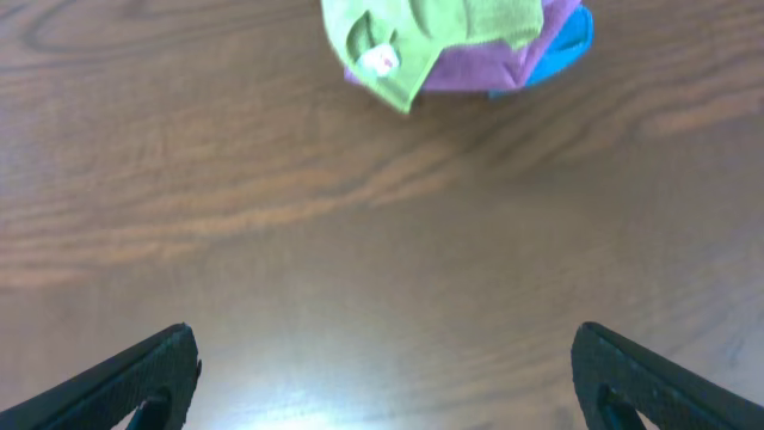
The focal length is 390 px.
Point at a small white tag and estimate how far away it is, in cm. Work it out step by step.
Location: (377, 61)
Opposite edges: (364, 69), (395, 53)
Size in the image = √((395 - 364)² + (69 - 53)²) = 35 px
Physical size ≈ 2.5 cm
Depth = focal length × physical size / size in the image = 390 × 2.5 / 35 = 27.9 cm
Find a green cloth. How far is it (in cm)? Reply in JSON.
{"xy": [423, 25], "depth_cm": 26.4}
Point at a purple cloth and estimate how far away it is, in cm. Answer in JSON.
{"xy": [479, 67], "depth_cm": 29.9}
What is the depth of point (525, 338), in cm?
28.7
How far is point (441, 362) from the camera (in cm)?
28.9
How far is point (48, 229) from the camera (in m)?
0.34
